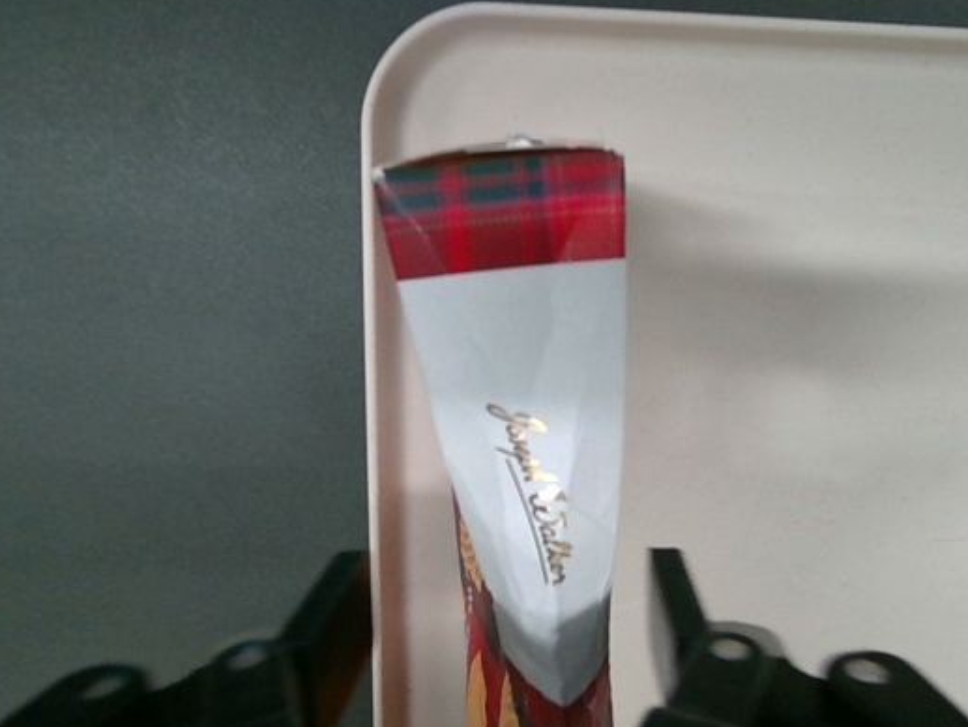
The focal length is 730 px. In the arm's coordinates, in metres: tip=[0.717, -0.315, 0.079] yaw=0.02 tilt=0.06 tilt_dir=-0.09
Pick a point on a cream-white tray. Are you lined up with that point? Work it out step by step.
Cream-white tray: at (850, 351)
Where the gripper would land: (502, 573)
Offset right in the picture ≈ 0.113 m
Offset up in the picture ≈ 0.035 m
Picture right, in the arm's axes = (cos(yaw), sin(yaw)) = (cos(0.02), sin(0.02)) = (1.000, 0.020)
Picture up, in the arm's axes = (-sin(yaw), cos(yaw)) = (-0.020, 1.000)
Move = offset right × picture right + offset up × picture up = 0.113 × (1.000, 0.020) + 0.035 × (-0.020, 1.000) = (0.112, 0.037) m
Target = tip + move = (0.717, -0.315) + (0.112, 0.037) = (0.829, -0.278) m
Distance to move = √(0.112² + 0.037²) = 0.118 m
Lined up (within 0.02 m)? 0.118 ≥ 0.02, so no
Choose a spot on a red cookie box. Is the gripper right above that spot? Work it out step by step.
Red cookie box: at (513, 426)
Where the gripper would land: (502, 573)
Offset right in the picture ≈ 0.003 m
Offset up in the picture ≈ 0.047 m
Picture right, in the arm's axes = (cos(yaw), sin(yaw)) = (cos(0.02), sin(0.02)) = (1.000, 0.020)
Picture up, in the arm's axes = (-sin(yaw), cos(yaw)) = (-0.020, 1.000)
Move = offset right × picture right + offset up × picture up = 0.003 × (1.000, 0.020) + 0.047 × (-0.020, 1.000) = (0.002, 0.047) m
Target = tip + move = (0.717, -0.315) + (0.002, 0.047) = (0.719, -0.268) m
Distance to move = √(0.002² + 0.047²) = 0.047 m
Lined up (within 0.02 m)? 0.047 ≥ 0.02, so no
